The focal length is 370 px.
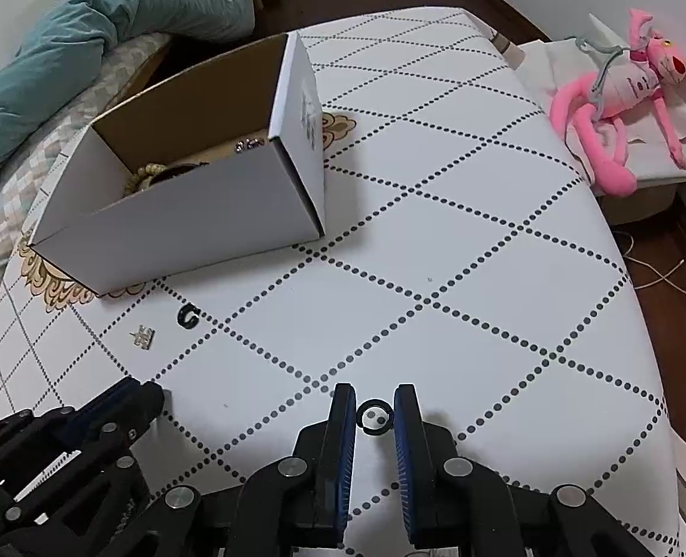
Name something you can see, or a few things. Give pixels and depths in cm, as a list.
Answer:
- table (466, 254): 17.4 cm
- pink plush toy (621, 91): 46.4 cm

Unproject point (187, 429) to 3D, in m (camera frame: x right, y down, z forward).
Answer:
(-0.082, 0.076, 0.166)

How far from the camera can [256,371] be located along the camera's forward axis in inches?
6.79

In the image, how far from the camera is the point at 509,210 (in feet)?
0.59

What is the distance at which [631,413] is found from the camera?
0.381 feet

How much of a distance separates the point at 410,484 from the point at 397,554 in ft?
0.27

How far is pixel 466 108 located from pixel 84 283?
29.0 cm

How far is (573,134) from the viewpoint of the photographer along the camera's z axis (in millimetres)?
495

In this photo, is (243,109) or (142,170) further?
(142,170)

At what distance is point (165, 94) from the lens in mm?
223

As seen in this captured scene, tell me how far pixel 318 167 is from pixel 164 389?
151 millimetres

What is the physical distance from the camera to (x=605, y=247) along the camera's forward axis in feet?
0.51

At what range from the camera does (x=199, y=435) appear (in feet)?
0.54

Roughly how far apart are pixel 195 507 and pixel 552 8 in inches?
50.31

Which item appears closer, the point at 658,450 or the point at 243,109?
the point at 658,450

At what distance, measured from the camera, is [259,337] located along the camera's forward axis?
0.18m

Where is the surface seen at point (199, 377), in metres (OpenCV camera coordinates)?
(-0.076, 0.050, 0.178)

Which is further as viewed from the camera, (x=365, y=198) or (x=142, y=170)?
(x=142, y=170)
